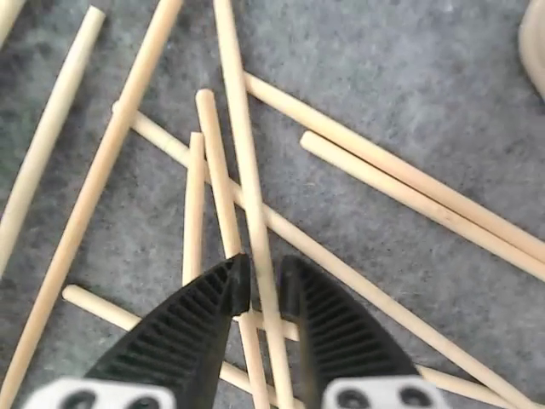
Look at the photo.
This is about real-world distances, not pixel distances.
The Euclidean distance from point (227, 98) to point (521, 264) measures 11.3 cm.
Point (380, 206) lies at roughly 12.9 cm from the camera.
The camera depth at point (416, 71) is 12.1 cm.
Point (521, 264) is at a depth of 13.2 cm.
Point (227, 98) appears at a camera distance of 11.9 cm.
